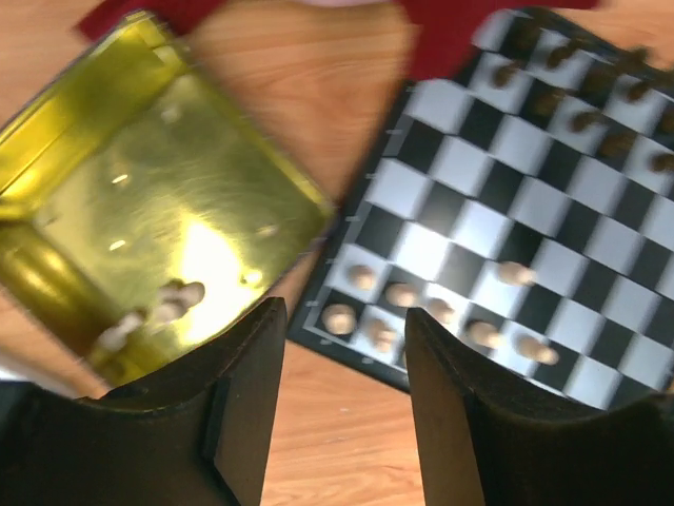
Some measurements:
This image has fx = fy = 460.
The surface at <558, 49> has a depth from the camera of 0.304 m.
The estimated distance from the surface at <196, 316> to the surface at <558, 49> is 0.308 m.
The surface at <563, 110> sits 0.312 m from the camera.
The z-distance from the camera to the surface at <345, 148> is 0.322 m.
